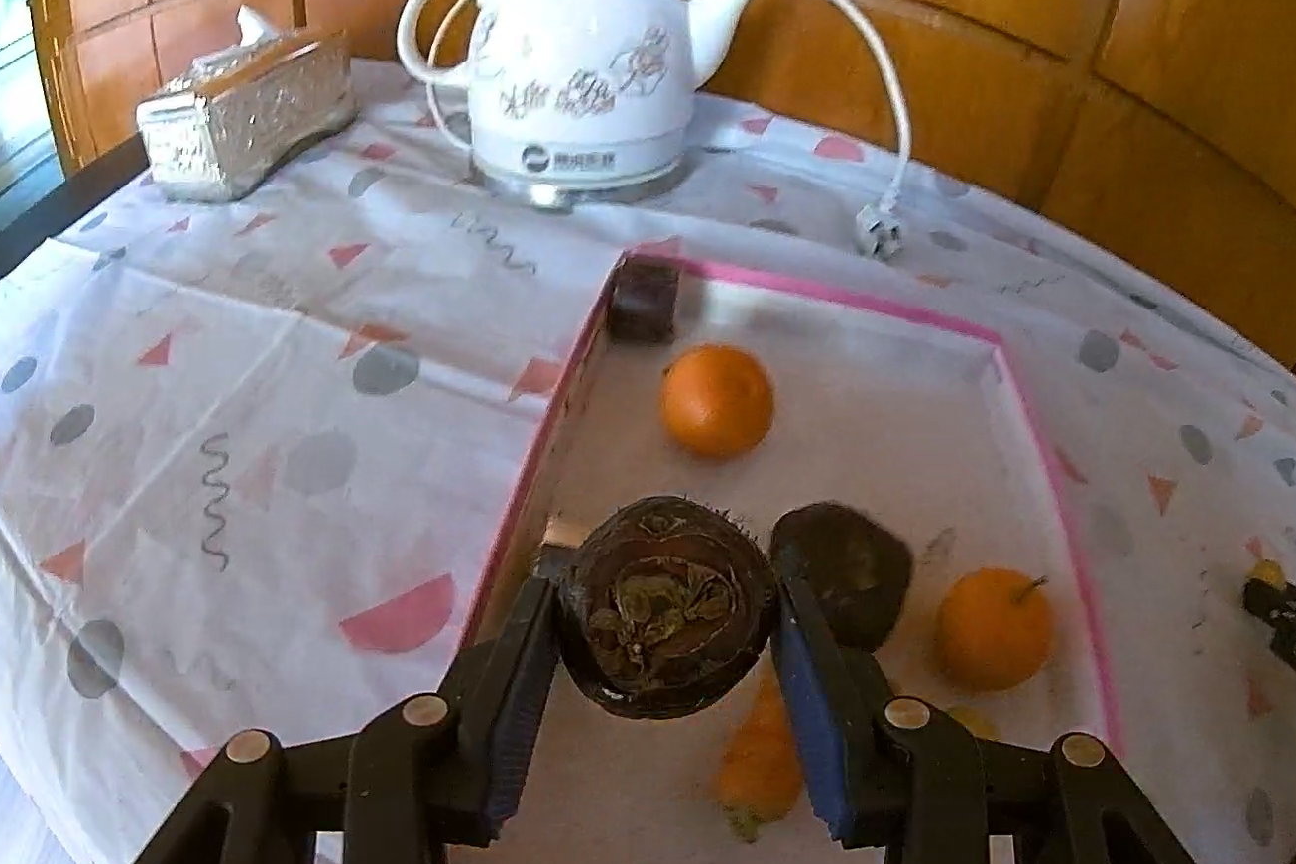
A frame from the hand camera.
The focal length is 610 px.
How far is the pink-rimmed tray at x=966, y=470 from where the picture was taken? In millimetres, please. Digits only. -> 232
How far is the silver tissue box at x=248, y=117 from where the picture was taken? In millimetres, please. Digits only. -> 329
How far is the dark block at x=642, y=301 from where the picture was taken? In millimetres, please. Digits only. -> 242
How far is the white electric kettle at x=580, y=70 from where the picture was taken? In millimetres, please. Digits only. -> 292
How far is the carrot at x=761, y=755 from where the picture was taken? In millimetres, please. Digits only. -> 134
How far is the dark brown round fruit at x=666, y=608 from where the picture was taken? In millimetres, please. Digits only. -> 104
